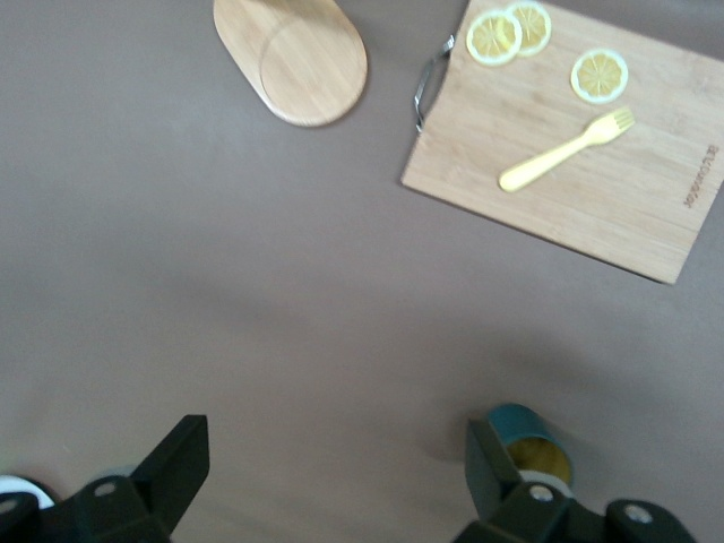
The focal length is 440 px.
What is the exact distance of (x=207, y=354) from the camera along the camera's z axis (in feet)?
1.859

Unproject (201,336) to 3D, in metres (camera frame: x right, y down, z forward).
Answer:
(-0.211, 0.078, 0.566)

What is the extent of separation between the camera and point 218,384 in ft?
1.862

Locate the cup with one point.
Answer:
[534, 444]

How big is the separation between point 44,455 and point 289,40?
0.644 metres

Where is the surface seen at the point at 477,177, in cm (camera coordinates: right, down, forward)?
(12.9, -11.4, 50.4)

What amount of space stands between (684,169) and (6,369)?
2.926 ft

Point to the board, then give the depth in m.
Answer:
(634, 204), 0.488 m

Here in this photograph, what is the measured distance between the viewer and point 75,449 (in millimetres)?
598

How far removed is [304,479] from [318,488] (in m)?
0.021

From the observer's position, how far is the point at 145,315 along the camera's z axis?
572 mm

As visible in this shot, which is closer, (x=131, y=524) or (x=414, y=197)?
(x=131, y=524)

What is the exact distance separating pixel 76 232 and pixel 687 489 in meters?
0.824

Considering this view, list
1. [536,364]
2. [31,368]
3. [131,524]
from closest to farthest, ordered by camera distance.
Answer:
[131,524] < [536,364] < [31,368]

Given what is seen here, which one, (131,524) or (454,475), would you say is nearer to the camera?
(131,524)

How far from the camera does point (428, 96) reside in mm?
515

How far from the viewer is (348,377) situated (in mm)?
548

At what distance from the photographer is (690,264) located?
1.621ft

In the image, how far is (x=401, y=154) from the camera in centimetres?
52.3
